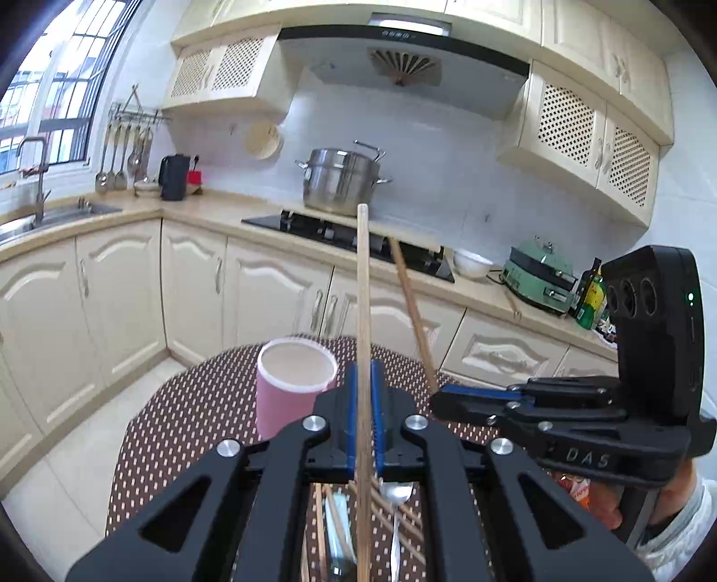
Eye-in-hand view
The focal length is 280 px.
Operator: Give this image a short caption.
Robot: Two grippers handling wooden sticks in a kitchen
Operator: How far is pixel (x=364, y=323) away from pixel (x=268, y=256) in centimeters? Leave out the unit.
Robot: 76.9
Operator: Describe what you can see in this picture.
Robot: Black gripper jaws hold a thin wooden stick above a table with a brown patterned cover and a pink cup, in a kitchen with cream cabinets, while a second hand-held gripper reaches in from the right.
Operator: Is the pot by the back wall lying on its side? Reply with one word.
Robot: No
